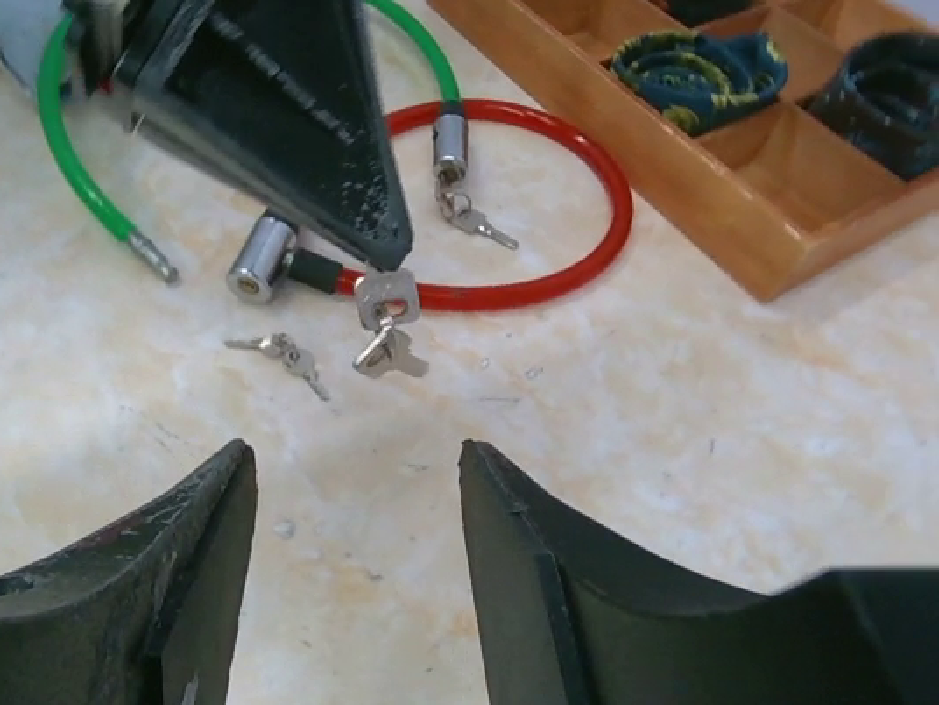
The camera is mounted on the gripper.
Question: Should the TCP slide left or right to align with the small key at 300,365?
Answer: Left.

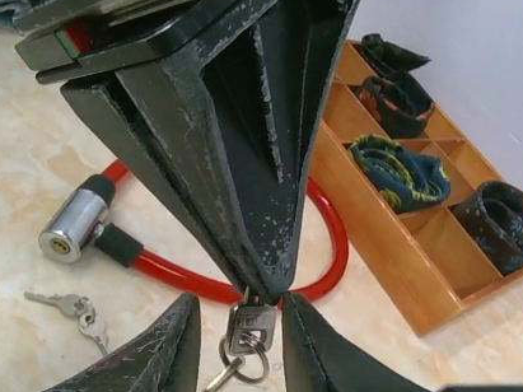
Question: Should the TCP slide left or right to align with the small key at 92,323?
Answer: Left.

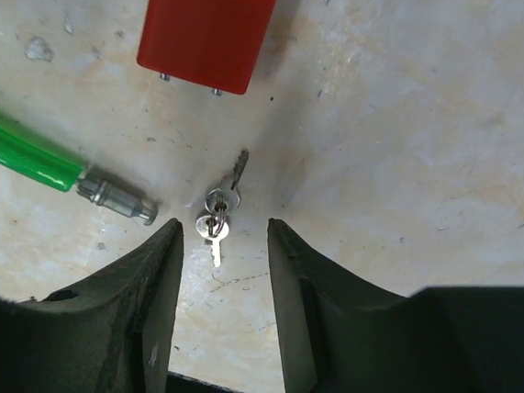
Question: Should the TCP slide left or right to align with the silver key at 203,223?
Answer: Left.

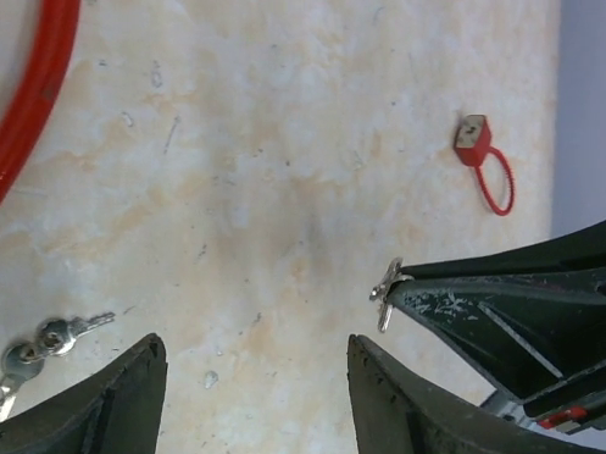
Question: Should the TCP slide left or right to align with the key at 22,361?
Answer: Left.

